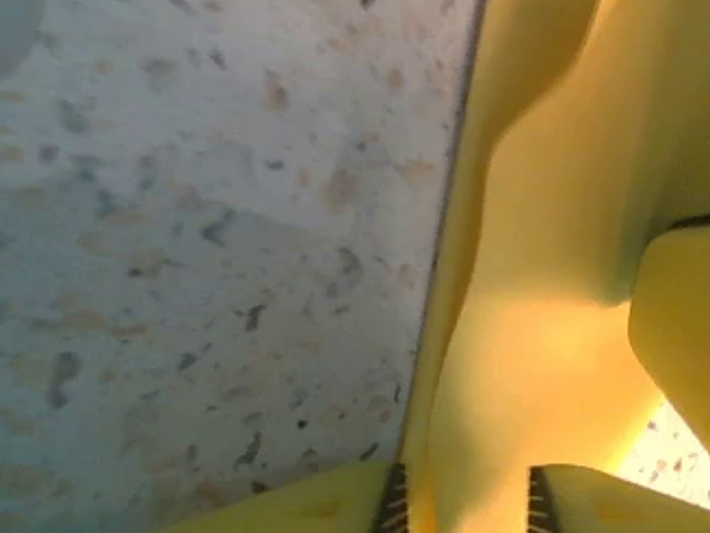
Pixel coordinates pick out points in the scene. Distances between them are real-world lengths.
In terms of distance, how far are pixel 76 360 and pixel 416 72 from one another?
1.61 inches

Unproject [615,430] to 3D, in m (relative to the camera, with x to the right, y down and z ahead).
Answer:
(0.036, 0.022, 0.114)

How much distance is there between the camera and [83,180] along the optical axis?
72 millimetres

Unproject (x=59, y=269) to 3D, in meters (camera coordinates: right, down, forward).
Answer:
(-0.024, 0.000, 0.073)

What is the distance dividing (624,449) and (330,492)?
0.052 m

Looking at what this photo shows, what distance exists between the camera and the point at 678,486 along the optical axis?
0.127m

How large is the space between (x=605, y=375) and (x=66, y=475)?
65 millimetres

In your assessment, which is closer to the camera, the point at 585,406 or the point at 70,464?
the point at 70,464

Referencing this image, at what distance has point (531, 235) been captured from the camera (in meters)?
0.095

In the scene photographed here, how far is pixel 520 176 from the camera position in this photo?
9.2cm

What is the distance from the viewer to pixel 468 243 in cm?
9.2

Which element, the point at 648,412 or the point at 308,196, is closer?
the point at 308,196

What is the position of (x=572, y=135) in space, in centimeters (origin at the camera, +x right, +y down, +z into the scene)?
(2.5, -1.5, 9.3)

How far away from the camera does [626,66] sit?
94mm

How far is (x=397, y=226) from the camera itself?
0.288 ft

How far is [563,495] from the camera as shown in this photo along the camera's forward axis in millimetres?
81

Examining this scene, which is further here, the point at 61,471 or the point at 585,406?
the point at 585,406

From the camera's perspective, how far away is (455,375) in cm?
9.7

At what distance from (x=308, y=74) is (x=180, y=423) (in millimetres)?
35

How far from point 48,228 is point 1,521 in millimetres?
26
